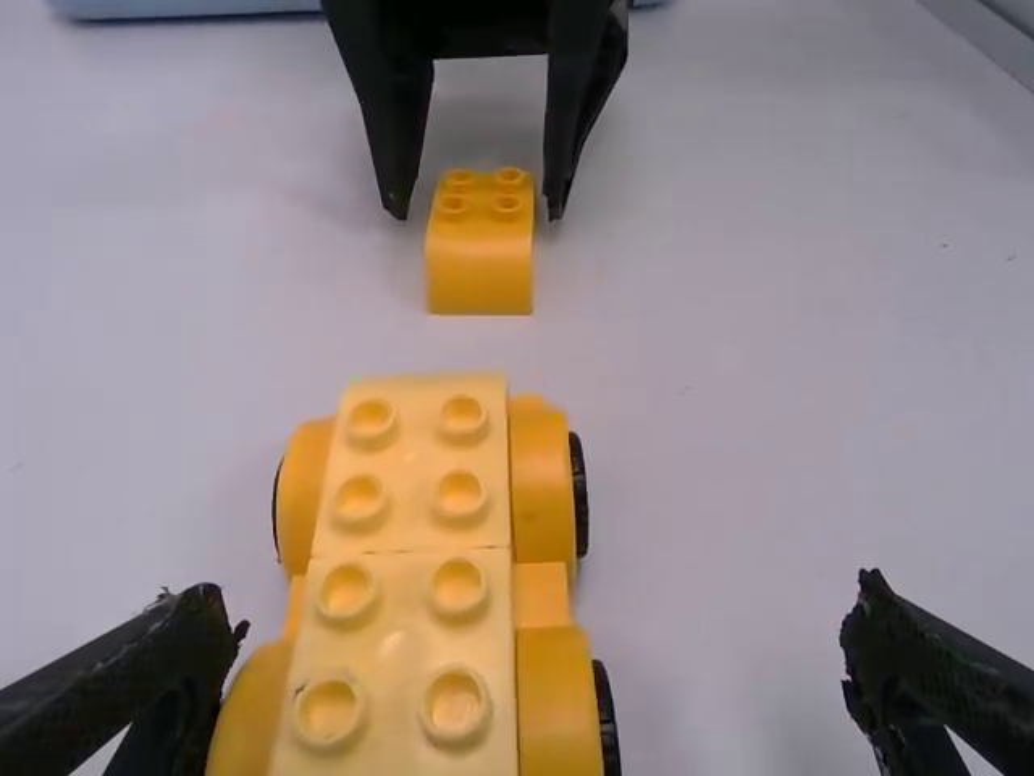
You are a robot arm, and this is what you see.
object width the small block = 31 millimeters.
